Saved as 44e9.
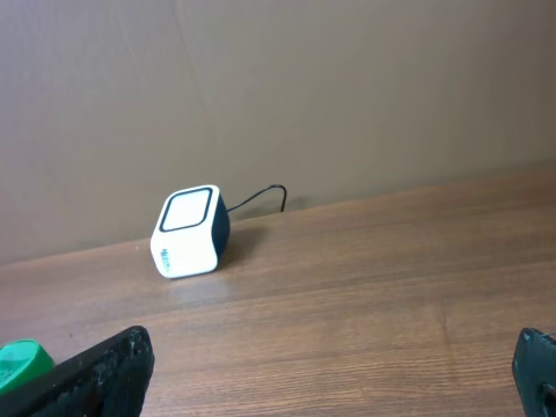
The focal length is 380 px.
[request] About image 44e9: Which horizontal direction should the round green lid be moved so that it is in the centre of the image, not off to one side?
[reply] Right
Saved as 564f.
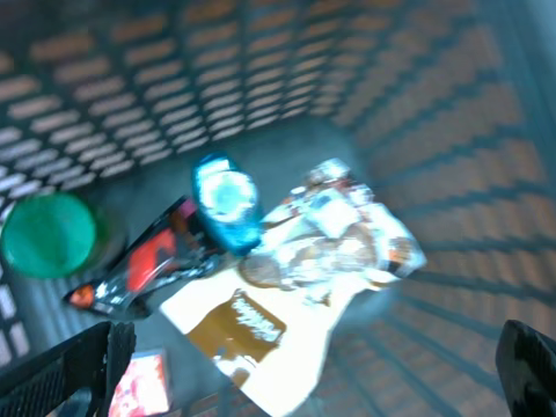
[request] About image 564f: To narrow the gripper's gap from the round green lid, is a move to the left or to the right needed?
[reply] Left
